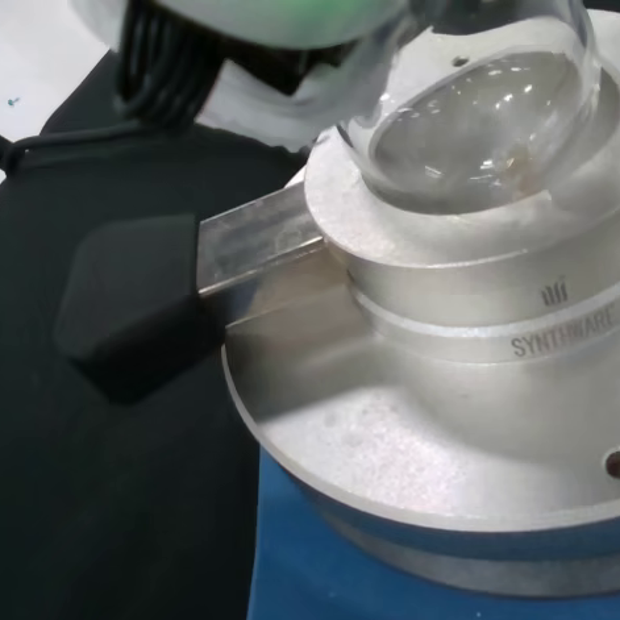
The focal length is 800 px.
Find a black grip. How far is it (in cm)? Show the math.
Position in the image: (138, 306)
Opposite edges: (54, 331), (198, 293)
Apparent span = √((198 - 54)² + (331 - 293)²) = 149 px
True span ≈ 3.1 cm
Depth = focal length × true span / apparent span = 800 × 3.1 / 149 = 16.6 cm
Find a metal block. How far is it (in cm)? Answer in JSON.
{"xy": [519, 303], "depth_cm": 14.3}
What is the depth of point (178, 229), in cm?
18.0
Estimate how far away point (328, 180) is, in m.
0.167
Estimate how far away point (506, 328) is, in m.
0.147
